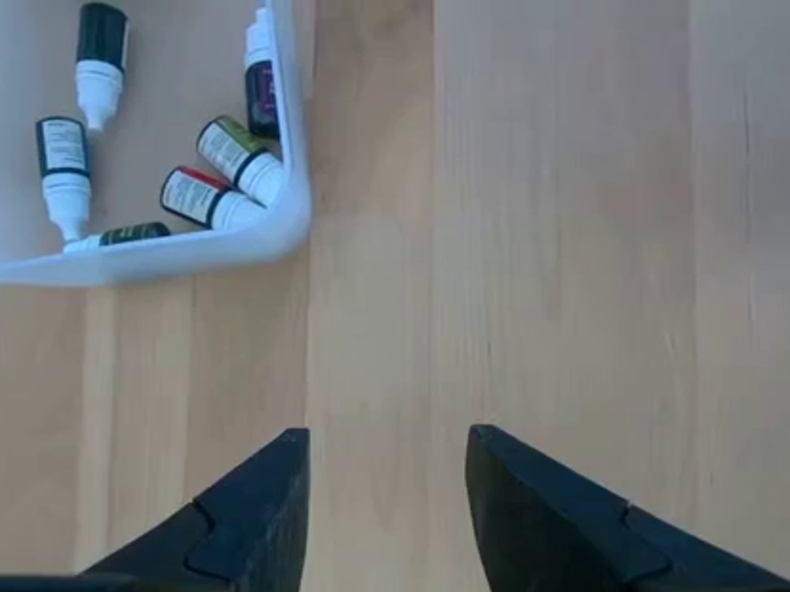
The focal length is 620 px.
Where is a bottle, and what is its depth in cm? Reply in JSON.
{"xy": [233, 151], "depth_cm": 22.9}
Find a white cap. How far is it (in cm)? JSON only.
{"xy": [98, 77], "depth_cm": 24.3}
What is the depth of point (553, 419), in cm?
21.8
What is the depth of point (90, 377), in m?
0.253
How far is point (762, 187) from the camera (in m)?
0.211
